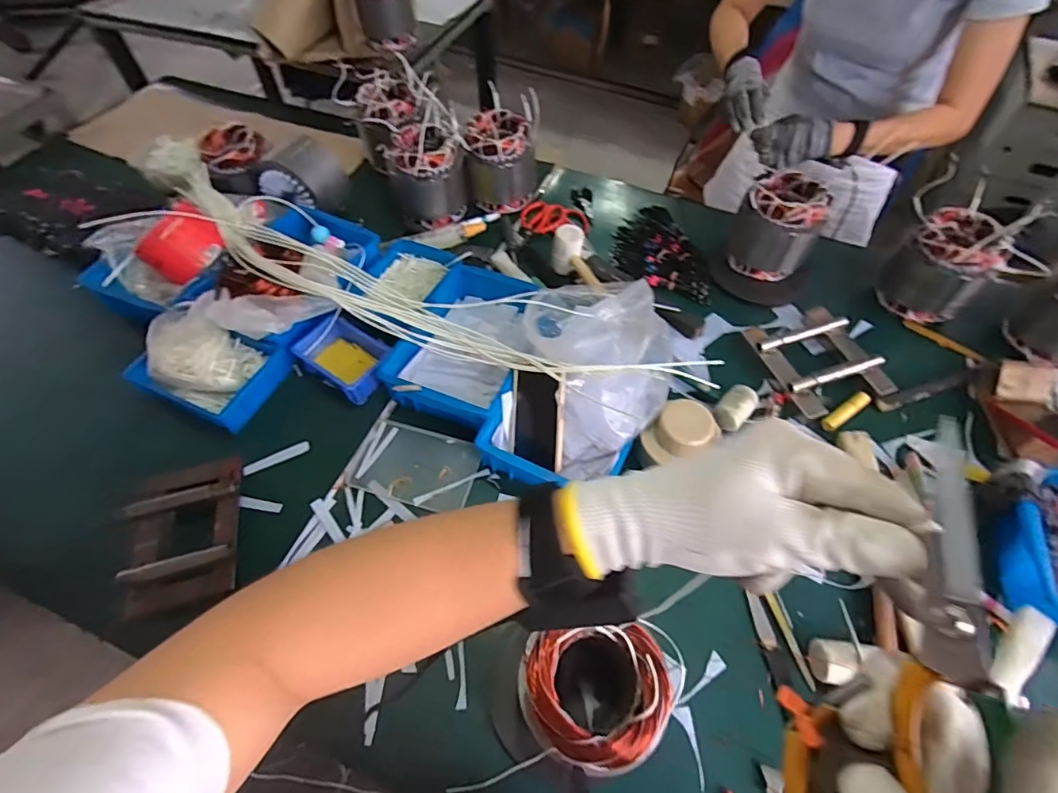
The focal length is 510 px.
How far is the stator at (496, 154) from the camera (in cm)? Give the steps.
Endpoints: (491, 81), (485, 211)
Real size ≈ 27.5 cm
Apparent size = √((491 − 485)² + (211 − 81)²) = 130 px
Distance from the camera = focal length × real size / apparent size = 510 × 27.5 / 130 = 107.9 cm
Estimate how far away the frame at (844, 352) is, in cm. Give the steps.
Endpoints: (743, 331), (896, 388)
Real size ≈ 28.4 cm
Apparent size = √((896 − 743)² + (388 − 331)²) = 163 px
Distance from the camera = focal length × real size / apparent size = 510 × 28.4 / 163 = 88.9 cm
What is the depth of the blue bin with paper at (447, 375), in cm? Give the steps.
Endpoints: (507, 276), (420, 411)
Real size ≈ 27.5 cm
Apparent size = √((507 − 420)² + (411 − 276)²) = 161 px
Distance from the camera = focal length × real size / apparent size = 510 × 27.5 / 161 = 87.1 cm
